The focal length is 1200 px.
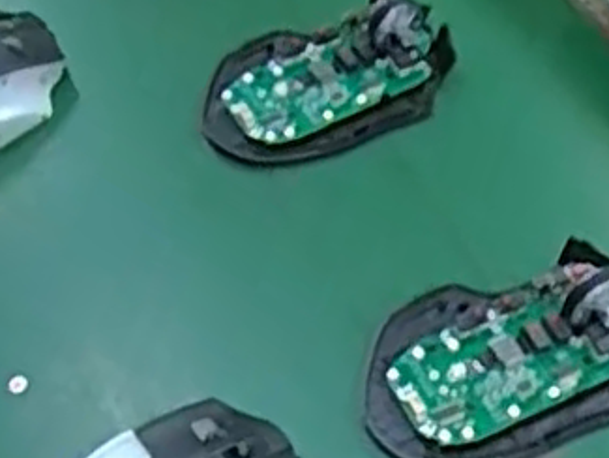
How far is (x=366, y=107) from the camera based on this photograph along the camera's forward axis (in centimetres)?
52.5

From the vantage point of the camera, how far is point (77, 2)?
578mm

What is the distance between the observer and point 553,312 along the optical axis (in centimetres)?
45.3

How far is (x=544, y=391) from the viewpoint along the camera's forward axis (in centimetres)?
43.9

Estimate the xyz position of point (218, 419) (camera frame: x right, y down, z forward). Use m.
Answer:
(-0.030, 0.068, 0.429)

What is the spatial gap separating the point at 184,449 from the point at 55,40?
0.221m

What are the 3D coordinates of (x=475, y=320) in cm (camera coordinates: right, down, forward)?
(6.6, 3.5, 45.7)

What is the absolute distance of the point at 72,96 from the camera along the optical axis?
0.539 meters

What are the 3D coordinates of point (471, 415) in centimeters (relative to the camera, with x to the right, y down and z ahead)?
(6.1, 6.8, 43.4)

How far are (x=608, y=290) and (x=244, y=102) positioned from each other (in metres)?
0.180

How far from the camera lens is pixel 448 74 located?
537 millimetres

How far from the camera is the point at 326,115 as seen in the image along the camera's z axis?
52.3 cm

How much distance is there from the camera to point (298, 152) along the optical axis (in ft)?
1.686

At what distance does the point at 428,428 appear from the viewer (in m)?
0.431

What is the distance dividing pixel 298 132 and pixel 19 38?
0.436 feet
